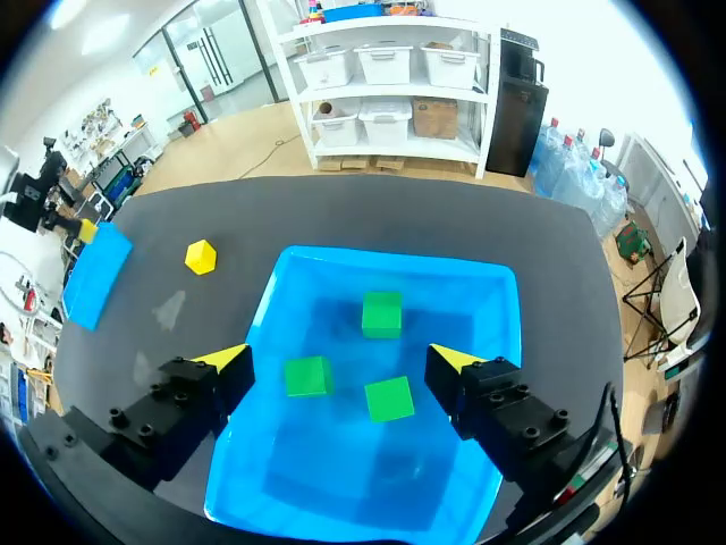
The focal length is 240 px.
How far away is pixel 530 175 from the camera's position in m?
1.188

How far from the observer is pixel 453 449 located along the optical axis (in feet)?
0.444

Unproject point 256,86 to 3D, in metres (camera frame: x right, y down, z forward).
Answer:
(-1.362, -2.639, 2.638)

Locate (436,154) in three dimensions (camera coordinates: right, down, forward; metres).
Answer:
(0.515, -0.649, 1.246)

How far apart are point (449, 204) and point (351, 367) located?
21.6 centimetres

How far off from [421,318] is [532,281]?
0.437ft

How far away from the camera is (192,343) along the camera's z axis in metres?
0.226

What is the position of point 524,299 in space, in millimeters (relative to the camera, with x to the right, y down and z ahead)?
(175, 34, 190)

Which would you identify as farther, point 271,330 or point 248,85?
point 248,85

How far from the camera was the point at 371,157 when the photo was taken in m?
1.481

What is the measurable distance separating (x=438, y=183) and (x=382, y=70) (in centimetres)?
107.8

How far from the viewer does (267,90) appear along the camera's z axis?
104.88 inches

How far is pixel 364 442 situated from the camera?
0.503 ft

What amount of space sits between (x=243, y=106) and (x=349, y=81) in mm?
2843

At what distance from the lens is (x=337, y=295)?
0.214 metres

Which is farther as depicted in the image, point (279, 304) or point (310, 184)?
point (310, 184)

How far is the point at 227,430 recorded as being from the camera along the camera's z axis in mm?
113

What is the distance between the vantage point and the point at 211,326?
9.24 inches

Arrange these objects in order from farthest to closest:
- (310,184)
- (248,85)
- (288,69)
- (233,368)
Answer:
(248,85)
(288,69)
(310,184)
(233,368)

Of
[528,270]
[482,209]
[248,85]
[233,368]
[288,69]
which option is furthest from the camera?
[248,85]

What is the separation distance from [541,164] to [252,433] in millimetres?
1704

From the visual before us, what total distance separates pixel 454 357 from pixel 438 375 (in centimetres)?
1.2

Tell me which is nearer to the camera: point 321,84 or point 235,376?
point 235,376
